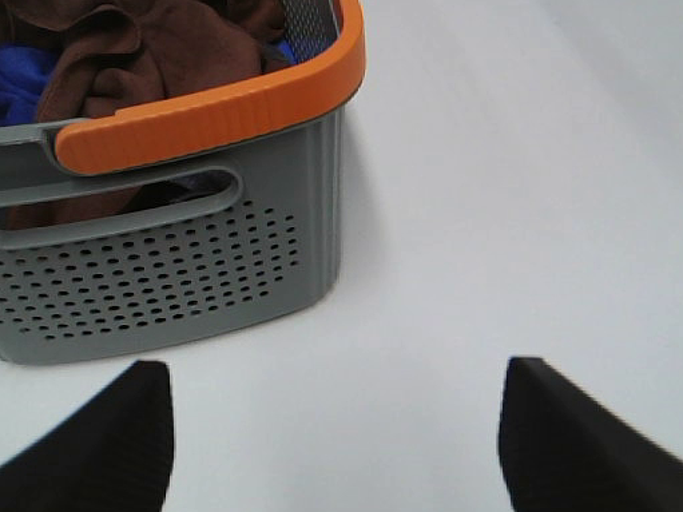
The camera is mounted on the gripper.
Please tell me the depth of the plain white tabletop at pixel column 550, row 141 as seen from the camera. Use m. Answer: about 0.540 m
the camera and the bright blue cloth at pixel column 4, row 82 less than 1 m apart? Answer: yes
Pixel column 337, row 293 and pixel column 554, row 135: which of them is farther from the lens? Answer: pixel column 554, row 135
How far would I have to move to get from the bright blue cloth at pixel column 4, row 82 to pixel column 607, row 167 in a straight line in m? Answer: about 0.445 m
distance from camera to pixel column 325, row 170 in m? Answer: about 0.341 m
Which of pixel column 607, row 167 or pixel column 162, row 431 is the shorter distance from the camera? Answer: pixel column 162, row 431
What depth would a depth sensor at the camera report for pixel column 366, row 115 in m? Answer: about 0.563 m
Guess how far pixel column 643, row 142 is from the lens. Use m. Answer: about 0.537 m
